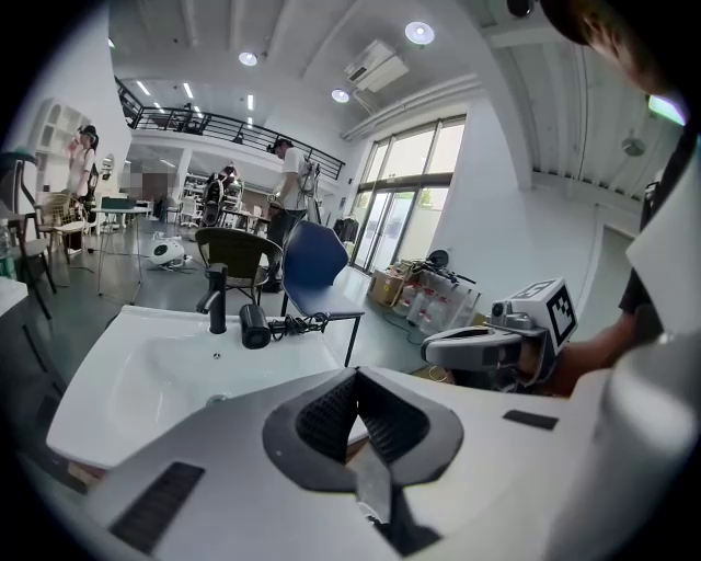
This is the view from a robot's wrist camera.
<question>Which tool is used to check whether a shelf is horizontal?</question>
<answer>A spirit level</answer>
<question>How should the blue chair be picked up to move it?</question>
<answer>Hold it firmly by the backrest and the seat, then lift it clear of the floor without dragging its legs.</answer>
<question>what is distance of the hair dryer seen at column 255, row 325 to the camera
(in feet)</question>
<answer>1.1</answer>
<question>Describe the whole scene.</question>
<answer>A gripper is held near a white sink with a black faucet, and a black device with a cord rests on the sink's edge. Behind it are chairs, tables and several people in a large, bright room with white walls and tall windows. A railed upper level runs along the back, and a person at the right holds another device with a black-and-white square marker on it.</answer>
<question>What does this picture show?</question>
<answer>It shows a wide-angle view over a gripper toward a white sink in a large workshop-like room with chairs, tables and people.</answer>
